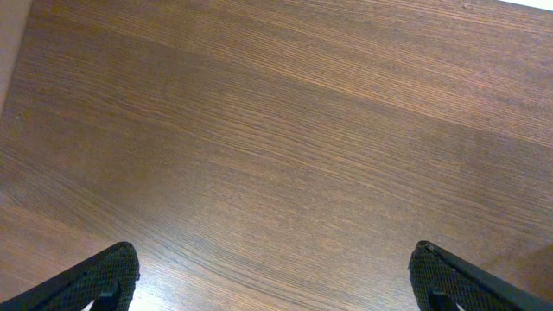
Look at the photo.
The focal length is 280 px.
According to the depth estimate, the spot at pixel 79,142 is 389mm from the camera.
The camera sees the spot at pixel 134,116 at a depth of 379mm.
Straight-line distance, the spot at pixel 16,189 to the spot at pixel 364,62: 512mm.
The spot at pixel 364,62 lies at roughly 340mm from the camera.
